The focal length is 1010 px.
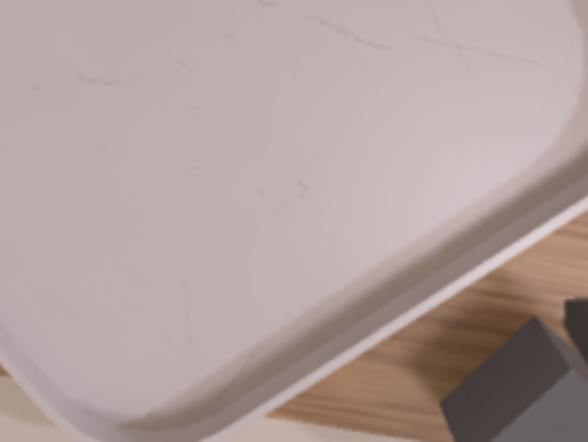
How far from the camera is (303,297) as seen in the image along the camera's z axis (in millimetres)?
251

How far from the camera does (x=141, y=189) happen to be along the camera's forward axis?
23.7 centimetres

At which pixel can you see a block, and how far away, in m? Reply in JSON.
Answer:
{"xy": [531, 416], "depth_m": 0.240}

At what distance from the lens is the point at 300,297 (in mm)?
251

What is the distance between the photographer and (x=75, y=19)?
22.0 cm

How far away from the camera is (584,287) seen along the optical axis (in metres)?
0.259

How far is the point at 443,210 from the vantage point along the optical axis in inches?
9.65

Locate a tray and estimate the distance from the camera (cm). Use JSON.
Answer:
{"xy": [221, 33], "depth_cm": 22.5}

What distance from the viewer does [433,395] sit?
26.7 centimetres
